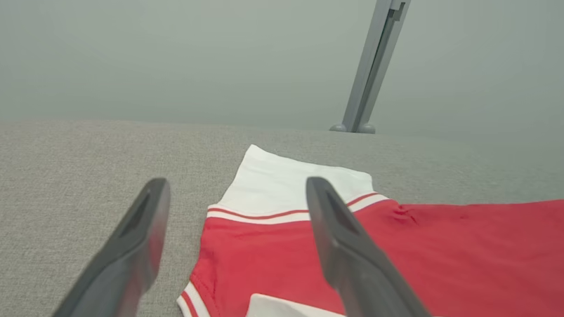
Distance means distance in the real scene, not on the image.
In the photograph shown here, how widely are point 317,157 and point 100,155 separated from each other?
9.50 inches

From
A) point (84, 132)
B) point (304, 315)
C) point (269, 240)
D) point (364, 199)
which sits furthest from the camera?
point (84, 132)

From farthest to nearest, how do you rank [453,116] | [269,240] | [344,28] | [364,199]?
1. [453,116]
2. [344,28]
3. [364,199]
4. [269,240]

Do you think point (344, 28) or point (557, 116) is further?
point (557, 116)

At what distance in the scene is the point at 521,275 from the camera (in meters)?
0.29

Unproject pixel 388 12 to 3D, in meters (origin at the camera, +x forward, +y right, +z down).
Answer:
(0.712, 0.213, -0.296)

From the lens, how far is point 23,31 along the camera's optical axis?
24.00 inches

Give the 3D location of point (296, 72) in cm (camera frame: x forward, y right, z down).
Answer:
(74.6, 2.9, -18.6)

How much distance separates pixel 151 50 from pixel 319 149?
1.477 ft

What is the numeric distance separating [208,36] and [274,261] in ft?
1.82

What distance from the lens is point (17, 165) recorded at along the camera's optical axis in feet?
1.04

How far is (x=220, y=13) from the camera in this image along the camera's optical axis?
65.9 centimetres

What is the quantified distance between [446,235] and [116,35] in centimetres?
65.5

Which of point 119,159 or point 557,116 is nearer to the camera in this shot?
point 119,159

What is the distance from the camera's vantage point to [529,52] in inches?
31.55

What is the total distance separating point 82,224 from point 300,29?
576mm

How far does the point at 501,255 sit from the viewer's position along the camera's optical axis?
0.31m

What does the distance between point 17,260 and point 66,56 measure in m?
0.57

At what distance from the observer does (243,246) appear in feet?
0.84

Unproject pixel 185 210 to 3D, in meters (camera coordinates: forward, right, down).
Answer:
(0.292, -0.084, 0.045)

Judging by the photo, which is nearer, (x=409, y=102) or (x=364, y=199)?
(x=364, y=199)

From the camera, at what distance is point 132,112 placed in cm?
73.1

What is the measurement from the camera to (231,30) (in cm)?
67.8
